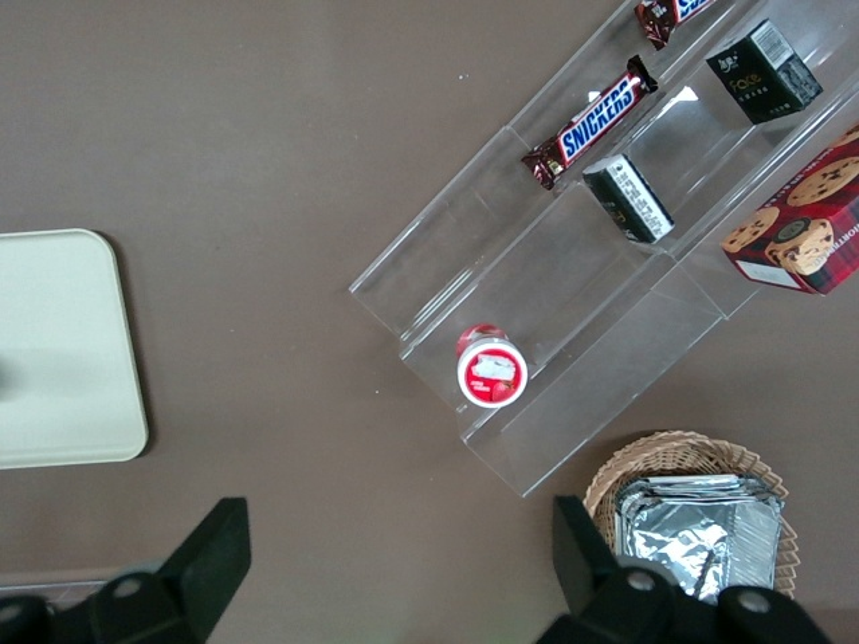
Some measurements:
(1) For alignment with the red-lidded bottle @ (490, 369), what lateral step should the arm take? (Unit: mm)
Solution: Right: 51 mm
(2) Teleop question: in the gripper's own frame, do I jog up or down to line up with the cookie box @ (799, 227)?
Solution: Up
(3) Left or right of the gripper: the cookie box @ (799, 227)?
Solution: Right
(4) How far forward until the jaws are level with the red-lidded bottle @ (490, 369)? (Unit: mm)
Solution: 248 mm
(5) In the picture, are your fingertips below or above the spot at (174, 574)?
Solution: Above
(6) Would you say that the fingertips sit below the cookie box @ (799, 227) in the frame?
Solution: Yes
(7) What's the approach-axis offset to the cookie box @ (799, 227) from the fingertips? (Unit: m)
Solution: 0.199 m
